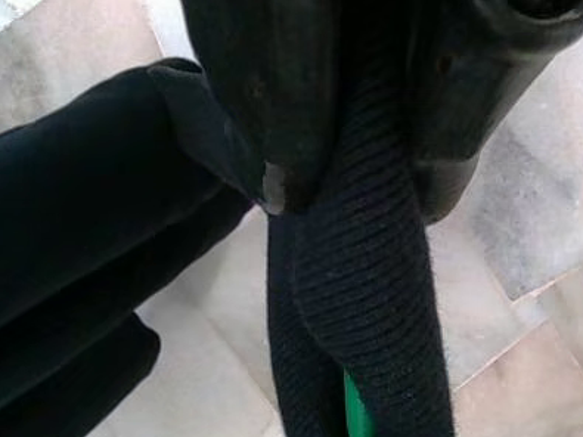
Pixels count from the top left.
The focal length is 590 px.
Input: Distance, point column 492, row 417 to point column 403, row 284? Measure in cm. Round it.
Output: About 70 cm.
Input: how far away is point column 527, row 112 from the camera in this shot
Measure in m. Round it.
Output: About 0.62 m.
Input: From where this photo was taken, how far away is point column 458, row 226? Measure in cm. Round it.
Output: About 65 cm.
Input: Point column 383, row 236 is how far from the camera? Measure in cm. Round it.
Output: About 7 cm.
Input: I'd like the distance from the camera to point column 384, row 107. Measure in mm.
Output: About 66 mm.
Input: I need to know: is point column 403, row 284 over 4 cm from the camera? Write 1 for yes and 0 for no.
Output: 1
